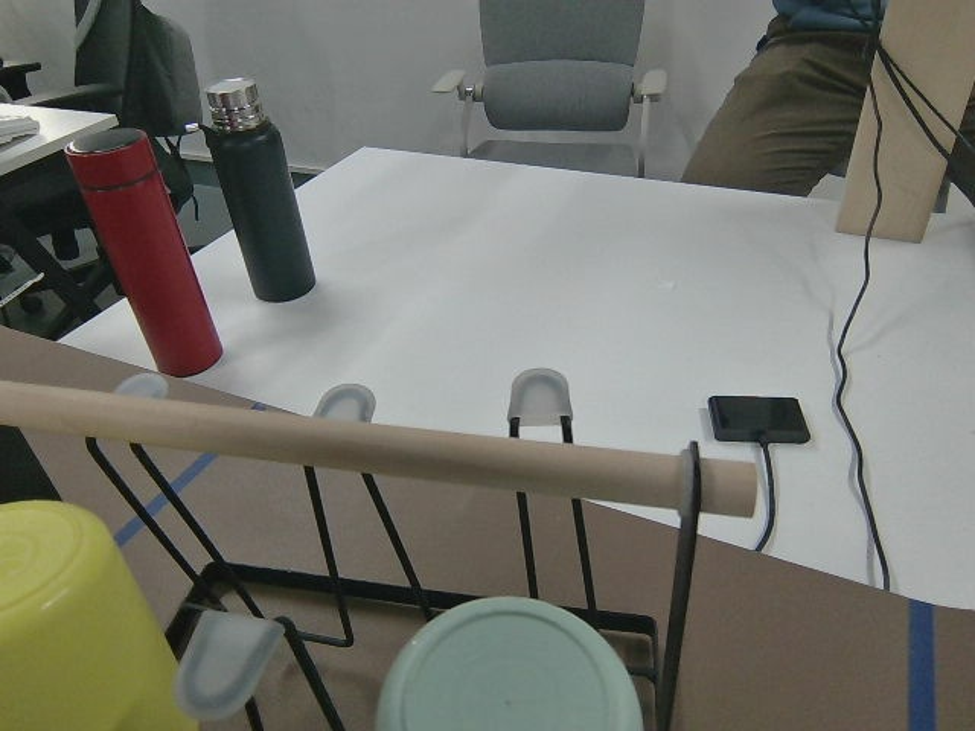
Query: I need the width of the dark bottle @ 246,145. Tell me briefly.
Result: 6.8 cm wide.
Query: Which of these is closer to the viewer: the red bottle @ 113,163 or the yellow cup? Answer in a sentence.
Result: The yellow cup is nearer.
Query: Longest side of the red bottle @ 113,163 — how long? Answer in a sentence.
Result: I'd put the red bottle @ 113,163 at 22.8 cm.
Query: Next: overall length of the dark bottle @ 246,145. Answer in a sentence.
Result: I'd guess 23.0 cm.
